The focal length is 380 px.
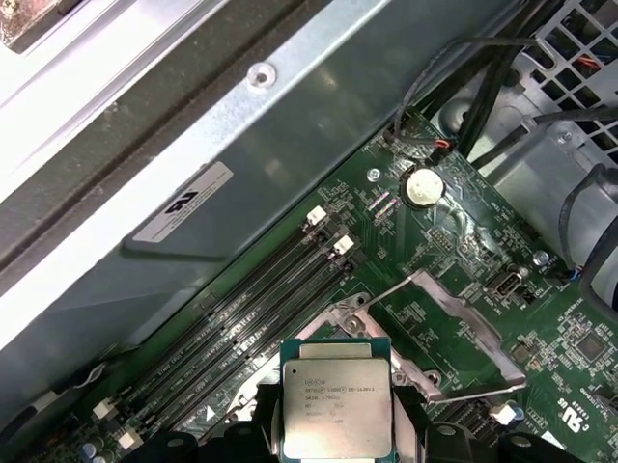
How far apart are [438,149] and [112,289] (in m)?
0.16

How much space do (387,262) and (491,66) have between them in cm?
13.2

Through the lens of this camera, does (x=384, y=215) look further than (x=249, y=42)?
Yes

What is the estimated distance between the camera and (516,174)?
0.736 ft

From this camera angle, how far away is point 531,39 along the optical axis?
0.20 metres

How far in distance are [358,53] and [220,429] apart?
0.20 m

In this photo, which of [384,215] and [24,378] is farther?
[384,215]

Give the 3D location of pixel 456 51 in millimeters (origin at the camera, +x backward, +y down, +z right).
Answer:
(-202, -99, 79)

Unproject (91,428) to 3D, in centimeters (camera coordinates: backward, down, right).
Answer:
(-20.9, 10.6, -12.0)

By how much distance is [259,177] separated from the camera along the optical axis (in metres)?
0.13

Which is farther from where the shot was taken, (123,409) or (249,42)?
(123,409)

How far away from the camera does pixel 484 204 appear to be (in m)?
0.21

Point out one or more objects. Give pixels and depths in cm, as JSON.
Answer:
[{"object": "cpu cover", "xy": [469, 314], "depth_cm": 20.5}]

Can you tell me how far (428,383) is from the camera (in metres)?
0.19

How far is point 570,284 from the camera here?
0.672ft

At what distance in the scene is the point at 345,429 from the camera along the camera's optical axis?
148 mm

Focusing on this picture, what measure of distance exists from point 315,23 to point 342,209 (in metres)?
0.15

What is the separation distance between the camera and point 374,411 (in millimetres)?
148
